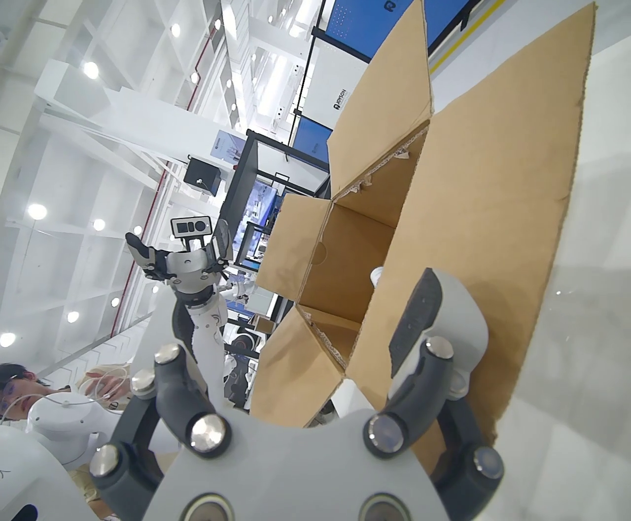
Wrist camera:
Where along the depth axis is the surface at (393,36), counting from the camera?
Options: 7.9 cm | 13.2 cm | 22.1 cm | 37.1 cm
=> 22.1 cm
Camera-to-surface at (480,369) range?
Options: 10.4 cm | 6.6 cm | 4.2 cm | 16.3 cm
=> 10.4 cm
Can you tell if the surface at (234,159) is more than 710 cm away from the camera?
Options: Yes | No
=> No
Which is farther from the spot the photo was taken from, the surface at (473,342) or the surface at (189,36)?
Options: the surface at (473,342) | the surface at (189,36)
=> the surface at (189,36)
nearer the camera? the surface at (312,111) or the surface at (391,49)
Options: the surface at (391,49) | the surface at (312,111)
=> the surface at (391,49)
